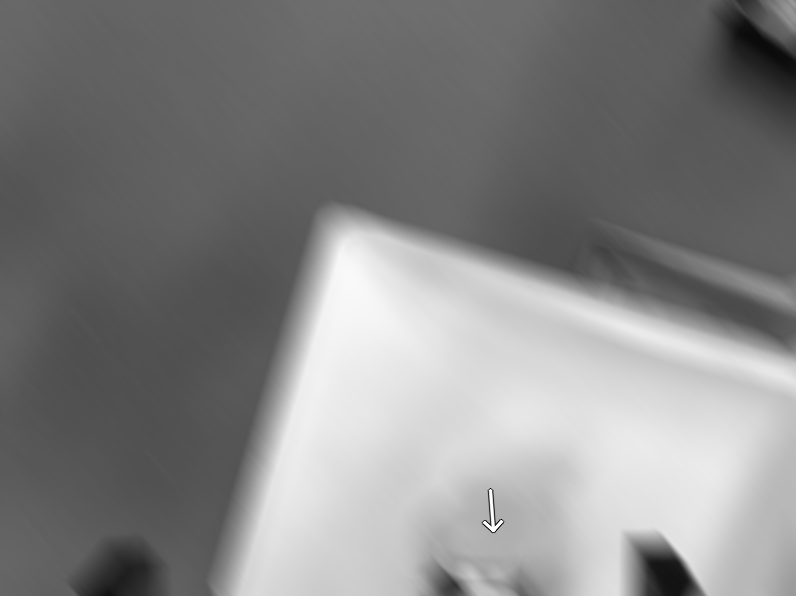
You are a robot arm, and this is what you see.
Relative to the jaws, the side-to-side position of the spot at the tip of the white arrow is 2.5 cm right.
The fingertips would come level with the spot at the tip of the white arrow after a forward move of 8.3 cm.
